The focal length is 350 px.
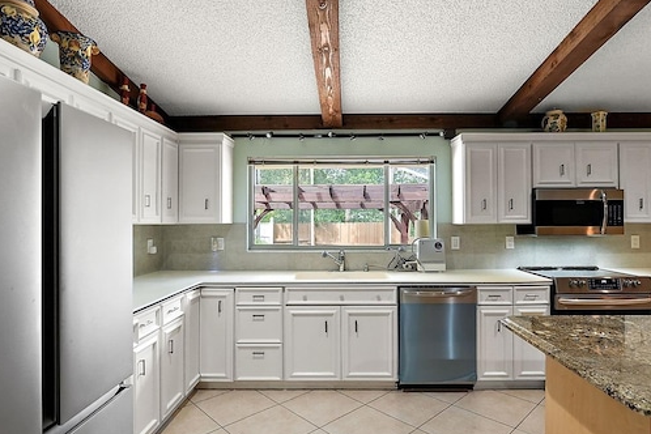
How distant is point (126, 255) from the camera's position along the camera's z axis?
1.40m

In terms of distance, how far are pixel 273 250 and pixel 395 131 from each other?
5.66ft

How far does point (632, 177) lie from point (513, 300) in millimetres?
1667

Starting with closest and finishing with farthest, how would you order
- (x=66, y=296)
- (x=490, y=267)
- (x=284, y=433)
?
(x=66, y=296) < (x=284, y=433) < (x=490, y=267)

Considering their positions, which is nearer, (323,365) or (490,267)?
(323,365)

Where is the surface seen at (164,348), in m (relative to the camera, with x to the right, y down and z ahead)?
(-1.04, 0.86, 2.30)

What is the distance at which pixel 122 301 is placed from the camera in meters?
1.36

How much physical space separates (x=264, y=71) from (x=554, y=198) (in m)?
2.70

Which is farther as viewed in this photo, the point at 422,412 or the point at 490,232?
the point at 490,232

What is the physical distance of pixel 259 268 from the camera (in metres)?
3.57

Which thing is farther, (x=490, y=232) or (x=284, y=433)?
(x=490, y=232)

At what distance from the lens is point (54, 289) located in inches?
41.5

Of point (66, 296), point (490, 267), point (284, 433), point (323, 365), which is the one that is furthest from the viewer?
point (490, 267)

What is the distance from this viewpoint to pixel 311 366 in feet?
9.31

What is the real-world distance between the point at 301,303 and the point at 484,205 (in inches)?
73.8

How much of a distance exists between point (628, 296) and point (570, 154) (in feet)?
4.22

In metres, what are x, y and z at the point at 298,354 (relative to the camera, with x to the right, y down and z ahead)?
(-0.21, 1.13, 2.85)

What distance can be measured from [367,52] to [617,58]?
1748 millimetres

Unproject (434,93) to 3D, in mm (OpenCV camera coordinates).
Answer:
(940, -1051, 3007)

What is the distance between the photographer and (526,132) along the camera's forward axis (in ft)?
10.7

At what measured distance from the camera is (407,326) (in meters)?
2.80

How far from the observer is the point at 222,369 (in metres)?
2.86

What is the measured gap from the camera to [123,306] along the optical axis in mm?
1366
